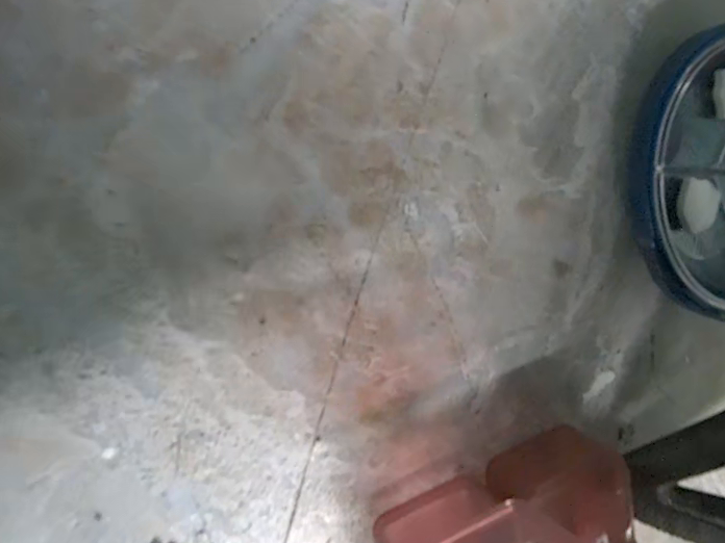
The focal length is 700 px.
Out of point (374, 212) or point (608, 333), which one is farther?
point (608, 333)

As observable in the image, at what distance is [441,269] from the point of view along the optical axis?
0.161 m

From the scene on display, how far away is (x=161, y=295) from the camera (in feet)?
0.475

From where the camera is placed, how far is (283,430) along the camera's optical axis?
0.156 meters

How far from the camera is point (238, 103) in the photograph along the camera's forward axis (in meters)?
0.142

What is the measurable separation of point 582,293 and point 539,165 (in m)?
0.034

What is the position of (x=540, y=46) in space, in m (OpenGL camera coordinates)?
(0.043, 0.051, -0.160)

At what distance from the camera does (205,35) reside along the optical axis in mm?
138

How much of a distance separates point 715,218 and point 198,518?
13.8 cm

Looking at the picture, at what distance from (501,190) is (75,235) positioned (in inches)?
3.41

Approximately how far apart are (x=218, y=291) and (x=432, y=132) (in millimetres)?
54

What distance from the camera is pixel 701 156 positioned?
0.168 meters

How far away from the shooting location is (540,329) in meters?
0.172

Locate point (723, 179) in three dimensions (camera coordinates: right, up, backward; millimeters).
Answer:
(97, 23, -173)

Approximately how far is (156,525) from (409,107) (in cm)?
9.2

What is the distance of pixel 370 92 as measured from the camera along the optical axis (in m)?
0.150

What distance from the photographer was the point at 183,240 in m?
0.144

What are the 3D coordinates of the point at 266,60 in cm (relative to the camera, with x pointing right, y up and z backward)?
(-1.8, 4.0, -14.3)

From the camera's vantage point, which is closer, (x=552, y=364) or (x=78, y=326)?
(x=78, y=326)

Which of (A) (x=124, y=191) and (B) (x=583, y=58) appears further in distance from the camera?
(B) (x=583, y=58)

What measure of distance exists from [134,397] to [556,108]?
0.107 metres
